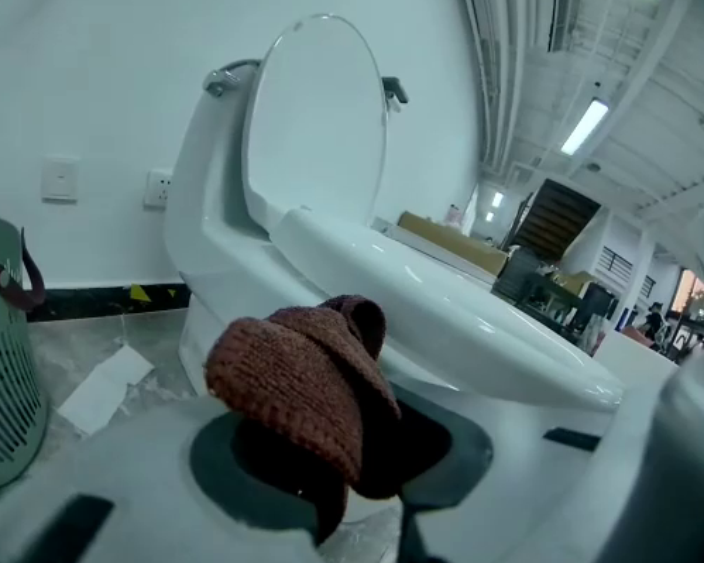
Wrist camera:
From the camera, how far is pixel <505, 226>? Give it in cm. approx. 478.1 centimetres
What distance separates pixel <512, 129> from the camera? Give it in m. approx. 2.196 metres
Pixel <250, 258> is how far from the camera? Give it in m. approx. 0.164 metres
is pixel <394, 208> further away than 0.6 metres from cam yes
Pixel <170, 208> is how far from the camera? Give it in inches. approx. 10.4 inches
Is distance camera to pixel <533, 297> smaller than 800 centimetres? yes
